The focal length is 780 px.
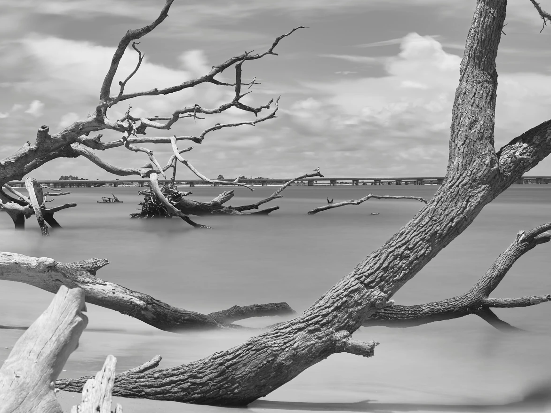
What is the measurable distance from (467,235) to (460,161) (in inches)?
1073

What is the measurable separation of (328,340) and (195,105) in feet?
23.3

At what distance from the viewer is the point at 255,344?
17.1 ft

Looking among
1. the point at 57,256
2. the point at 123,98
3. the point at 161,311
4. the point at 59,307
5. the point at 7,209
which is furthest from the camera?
the point at 57,256

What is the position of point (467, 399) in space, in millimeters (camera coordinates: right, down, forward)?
(1612, 1627, 6698)

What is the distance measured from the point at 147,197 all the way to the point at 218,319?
25.7 metres

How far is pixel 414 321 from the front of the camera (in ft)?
27.3

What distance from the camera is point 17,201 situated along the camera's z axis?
42.6 feet

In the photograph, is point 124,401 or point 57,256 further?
point 57,256

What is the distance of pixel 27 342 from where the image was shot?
3.14 metres

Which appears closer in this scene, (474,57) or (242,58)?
(474,57)

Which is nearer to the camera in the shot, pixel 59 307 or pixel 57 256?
pixel 59 307

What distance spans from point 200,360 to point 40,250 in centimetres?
1673

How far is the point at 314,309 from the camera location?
17.2 feet

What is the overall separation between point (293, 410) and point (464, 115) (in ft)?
7.79

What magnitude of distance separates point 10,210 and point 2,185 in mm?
3975

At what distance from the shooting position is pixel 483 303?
8795 millimetres

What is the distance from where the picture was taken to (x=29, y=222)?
34165 mm

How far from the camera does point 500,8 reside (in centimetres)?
575

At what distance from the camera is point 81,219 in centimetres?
3756

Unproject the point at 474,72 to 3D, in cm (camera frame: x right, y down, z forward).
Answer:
(143, -97, 568)

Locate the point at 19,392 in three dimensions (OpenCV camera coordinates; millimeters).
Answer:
(-907, 658, 2736)

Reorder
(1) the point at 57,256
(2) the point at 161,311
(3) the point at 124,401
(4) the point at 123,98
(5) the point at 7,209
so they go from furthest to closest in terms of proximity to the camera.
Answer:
(1) the point at 57,256 → (5) the point at 7,209 → (4) the point at 123,98 → (2) the point at 161,311 → (3) the point at 124,401
